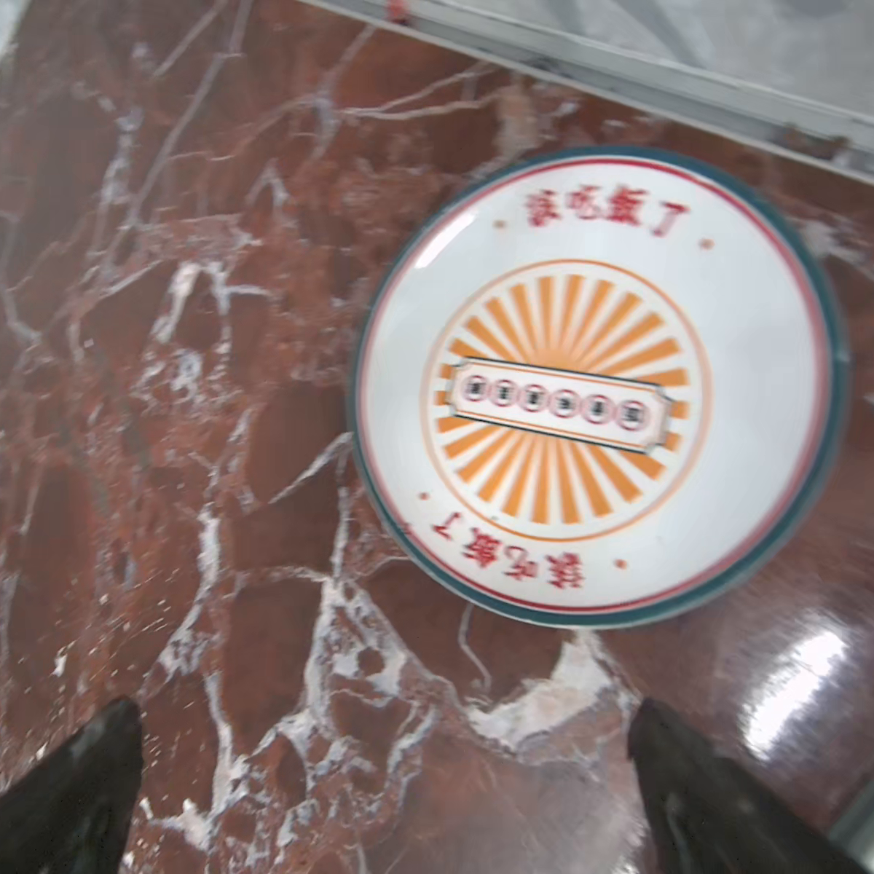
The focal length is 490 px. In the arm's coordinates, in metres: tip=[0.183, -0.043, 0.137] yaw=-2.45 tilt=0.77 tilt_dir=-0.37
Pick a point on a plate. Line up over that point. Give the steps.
Plate: pixel (599, 395)
Spot straight below the gripper: (505, 620)
Gap right in the image ≈ 0.045 m
Gap up in the image ≈ 0.085 m
Image right, in the arm's axes = (cos(yaw), sin(yaw)) = (cos(-2.45), sin(-2.45)) = (-0.770, -0.638)
Image up, in the arm's axes = (-sin(yaw), cos(yaw)) = (0.638, -0.770)
Move = gap right × image right + gap up × image up = 0.045 × (-0.770, -0.638) + 0.085 × (0.638, -0.770) = (0.020, -0.094) m
Target = tip + move = (0.183, -0.043) + (0.020, -0.094) = (0.203, -0.137) m
Length of the move = √(0.020² + (-0.094)²) = 0.096 m
Already lined up (within 0.02 m)? 0.096 ≥ 0.02, so no
